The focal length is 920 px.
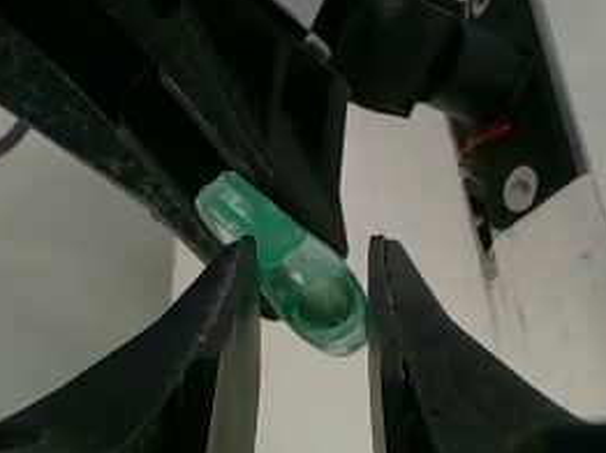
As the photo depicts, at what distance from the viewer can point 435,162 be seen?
65.5cm

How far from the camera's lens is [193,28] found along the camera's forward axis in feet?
0.79

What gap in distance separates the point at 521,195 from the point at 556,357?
0.11 metres

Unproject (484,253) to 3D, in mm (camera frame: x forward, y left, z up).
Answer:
(584, -116, -16)

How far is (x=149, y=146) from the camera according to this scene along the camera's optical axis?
0.808 feet

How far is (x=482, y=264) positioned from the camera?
0.58 meters

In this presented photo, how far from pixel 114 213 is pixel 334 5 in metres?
0.63

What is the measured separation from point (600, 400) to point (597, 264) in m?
0.07

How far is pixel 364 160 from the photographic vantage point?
0.75m

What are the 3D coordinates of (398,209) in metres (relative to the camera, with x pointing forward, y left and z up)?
(0.684, -0.072, 0.014)

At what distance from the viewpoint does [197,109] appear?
0.782 feet

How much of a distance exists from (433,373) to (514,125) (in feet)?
1.70

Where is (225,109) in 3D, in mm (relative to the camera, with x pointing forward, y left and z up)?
(236, 20, 30)

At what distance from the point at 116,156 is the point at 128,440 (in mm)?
186

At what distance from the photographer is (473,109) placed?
0.59 m

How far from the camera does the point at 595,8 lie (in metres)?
0.55

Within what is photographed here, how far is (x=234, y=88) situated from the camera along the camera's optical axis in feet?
0.79
